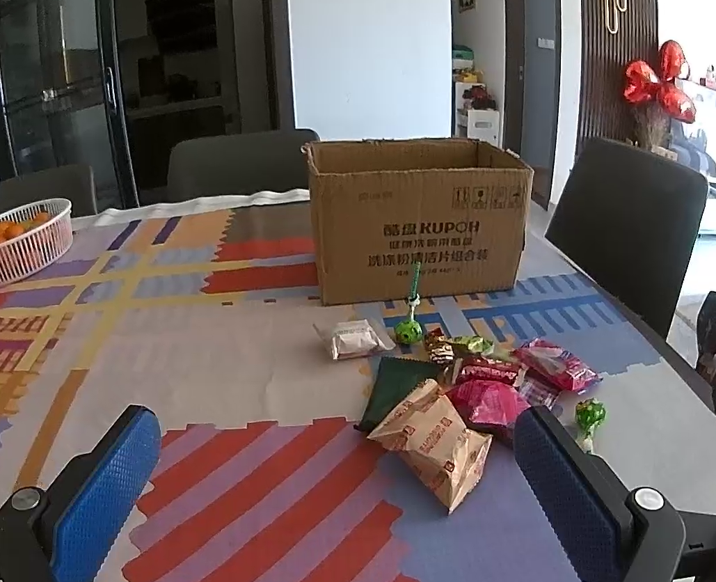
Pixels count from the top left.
checking depth order, the patterned mat at x=231, y=525 or the point at x=245, y=99 nearer the camera? Return JSON. -> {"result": "patterned mat at x=231, y=525"}
Please tell me the depth of the point at x=223, y=367 as seen from the camera. (in m) No need to be exact. Return JSON. -> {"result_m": 0.4}
Give me the range from the camera to the point at x=497, y=100. (in m) No need to be exact. Return JSON. -> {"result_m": 3.5}
